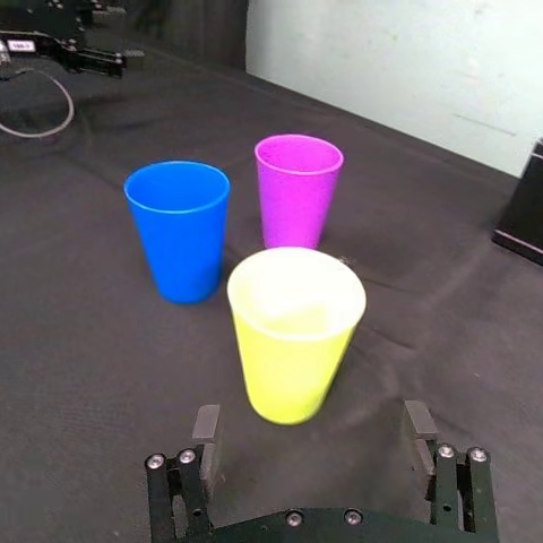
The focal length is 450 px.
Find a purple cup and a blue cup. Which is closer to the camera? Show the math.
Purple cup: pixel (299, 188), depth ≈ 30.5 cm
Blue cup: pixel (180, 230), depth ≈ 26.0 cm
Comparison: 26.0 < 30.5
Closer: blue cup
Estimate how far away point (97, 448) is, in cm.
22.7
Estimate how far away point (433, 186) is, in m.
0.472
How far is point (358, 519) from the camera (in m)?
0.117
